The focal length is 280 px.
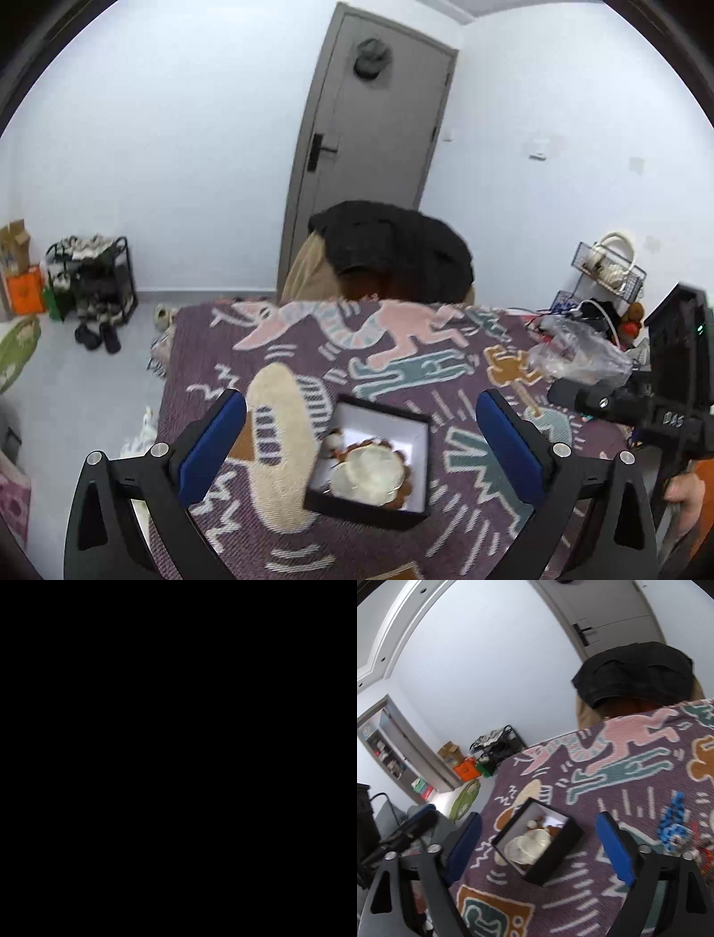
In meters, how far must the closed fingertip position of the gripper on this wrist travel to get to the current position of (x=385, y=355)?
0.312

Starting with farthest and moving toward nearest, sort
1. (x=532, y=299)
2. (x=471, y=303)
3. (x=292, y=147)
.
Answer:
(x=292, y=147) → (x=532, y=299) → (x=471, y=303)

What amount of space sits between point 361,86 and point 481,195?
944 mm

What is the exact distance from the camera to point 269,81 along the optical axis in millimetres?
1048

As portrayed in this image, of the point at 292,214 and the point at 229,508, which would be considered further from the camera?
the point at 292,214

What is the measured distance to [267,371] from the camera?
0.351 metres

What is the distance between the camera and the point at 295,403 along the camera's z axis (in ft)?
1.042

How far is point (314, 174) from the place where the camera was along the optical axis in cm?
145.6

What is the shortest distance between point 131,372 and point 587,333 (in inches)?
69.95

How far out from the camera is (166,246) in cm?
135.1

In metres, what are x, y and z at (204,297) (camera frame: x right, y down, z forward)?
(-1.031, -0.084, 1.626)

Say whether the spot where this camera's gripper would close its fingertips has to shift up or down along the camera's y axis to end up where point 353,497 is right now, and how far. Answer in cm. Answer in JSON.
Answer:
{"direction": "down", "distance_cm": 13.2}

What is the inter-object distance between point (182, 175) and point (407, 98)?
1427 mm

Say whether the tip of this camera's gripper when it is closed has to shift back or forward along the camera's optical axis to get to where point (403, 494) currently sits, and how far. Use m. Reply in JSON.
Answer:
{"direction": "forward", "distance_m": 0.091}

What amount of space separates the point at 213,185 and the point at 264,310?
1.286 meters

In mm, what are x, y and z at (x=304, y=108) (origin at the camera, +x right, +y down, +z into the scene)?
(-306, -1127, 1208)

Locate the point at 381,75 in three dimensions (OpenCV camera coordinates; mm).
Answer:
(133, -1404, 1194)

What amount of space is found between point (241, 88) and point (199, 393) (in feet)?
5.113

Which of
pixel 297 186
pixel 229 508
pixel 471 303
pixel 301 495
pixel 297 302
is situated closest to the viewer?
pixel 229 508

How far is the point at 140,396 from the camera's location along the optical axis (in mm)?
933

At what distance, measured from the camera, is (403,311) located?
530 millimetres

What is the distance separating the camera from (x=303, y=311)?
1.526ft

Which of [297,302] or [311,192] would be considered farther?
[311,192]

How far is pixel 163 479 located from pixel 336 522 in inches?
8.46

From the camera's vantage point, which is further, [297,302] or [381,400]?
[297,302]

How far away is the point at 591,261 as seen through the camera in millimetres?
668

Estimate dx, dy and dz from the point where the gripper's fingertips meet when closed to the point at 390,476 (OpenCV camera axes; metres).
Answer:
(0.030, 0.123, 0.095)
